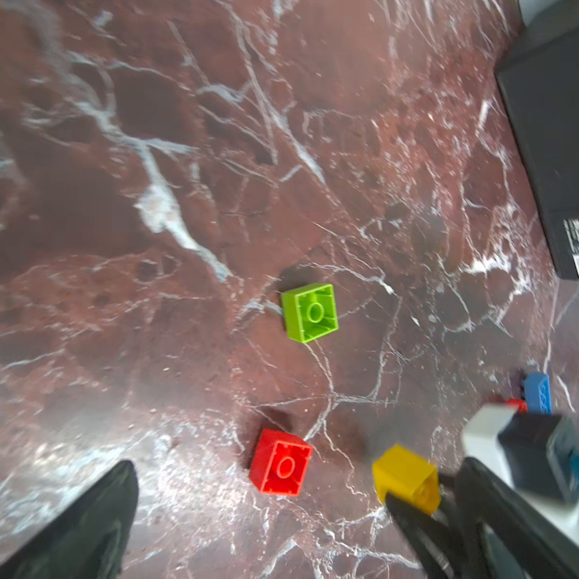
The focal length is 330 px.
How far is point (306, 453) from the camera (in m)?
0.226
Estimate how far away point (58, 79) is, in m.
0.158
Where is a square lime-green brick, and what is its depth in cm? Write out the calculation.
Pixel: (309, 304)
Opposite edges: (284, 318), (335, 308)
Span in pixels = √((335 − 284)² + (318 − 308)²) = 52 px
Physical span ≈ 3.8 cm
Distance = focal length × physical span / span in pixels = 330 × 3.8 / 52 = 24.1 cm
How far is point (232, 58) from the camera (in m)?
0.207
